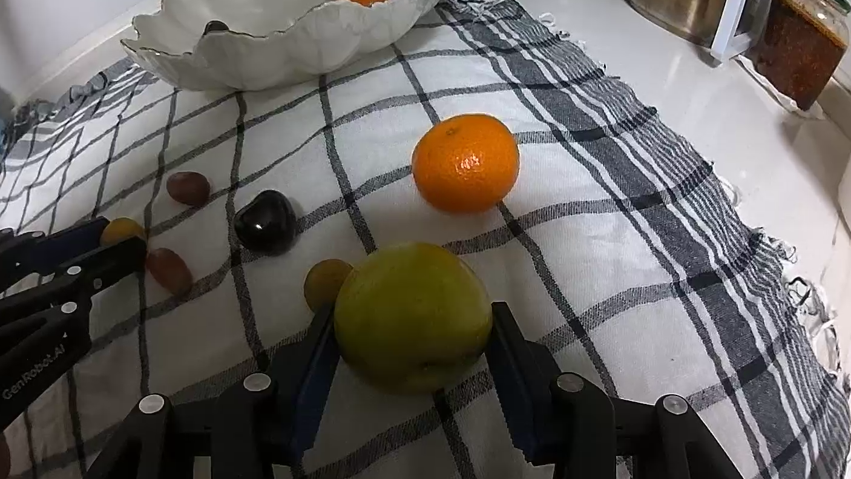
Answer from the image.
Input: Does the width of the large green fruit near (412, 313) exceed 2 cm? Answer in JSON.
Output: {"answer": true}
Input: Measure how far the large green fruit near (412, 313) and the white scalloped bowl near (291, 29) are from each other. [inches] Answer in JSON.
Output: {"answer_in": 6.2}
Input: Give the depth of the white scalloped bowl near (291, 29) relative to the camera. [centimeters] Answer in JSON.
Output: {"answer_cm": 17.1}
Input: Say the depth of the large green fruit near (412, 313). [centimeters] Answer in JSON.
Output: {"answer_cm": 9.5}
